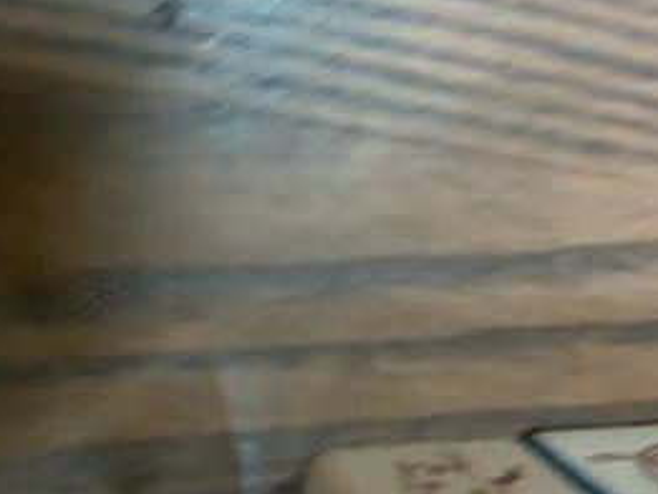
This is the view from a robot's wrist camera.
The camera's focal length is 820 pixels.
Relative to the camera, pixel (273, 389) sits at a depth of 9.9 centimeters.
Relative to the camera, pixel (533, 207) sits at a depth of 10.5 centimeters.
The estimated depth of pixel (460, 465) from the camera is 10.2 centimeters.
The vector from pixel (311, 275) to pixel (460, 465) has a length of 3.0 centimeters.
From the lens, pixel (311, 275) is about 9.7 centimeters away.
